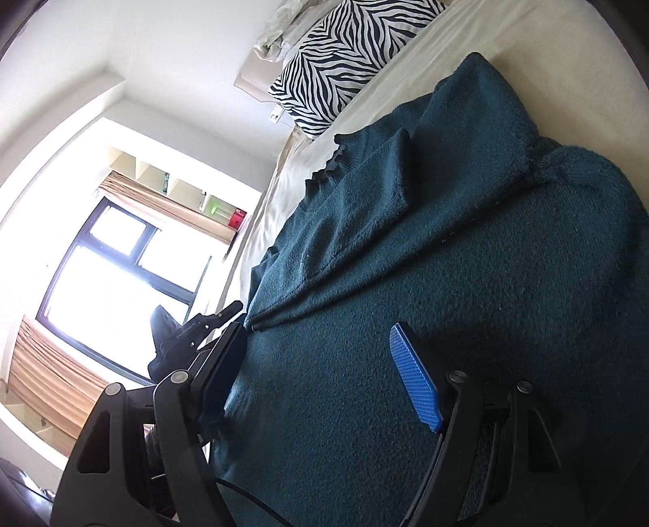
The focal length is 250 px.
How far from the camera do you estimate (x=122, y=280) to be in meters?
1.908

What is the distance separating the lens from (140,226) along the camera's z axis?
220.9 centimetres

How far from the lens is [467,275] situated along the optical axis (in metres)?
0.103

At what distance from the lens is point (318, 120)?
659mm

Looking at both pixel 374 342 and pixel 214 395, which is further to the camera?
pixel 374 342

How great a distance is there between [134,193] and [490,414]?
2.901 m

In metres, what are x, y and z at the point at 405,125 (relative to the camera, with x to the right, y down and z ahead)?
(0.085, -0.131, 0.208)

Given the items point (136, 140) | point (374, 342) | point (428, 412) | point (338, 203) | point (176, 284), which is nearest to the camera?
point (428, 412)

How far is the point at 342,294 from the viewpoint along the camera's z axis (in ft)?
0.635

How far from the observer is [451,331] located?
0.326 feet

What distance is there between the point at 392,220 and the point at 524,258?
9.8cm

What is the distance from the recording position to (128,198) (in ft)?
6.609

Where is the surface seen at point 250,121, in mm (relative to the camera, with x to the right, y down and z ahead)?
(-570, -1168, 1837)

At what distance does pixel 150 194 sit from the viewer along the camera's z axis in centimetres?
212.3

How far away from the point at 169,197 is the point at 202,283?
0.981 metres

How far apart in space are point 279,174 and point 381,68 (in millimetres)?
664

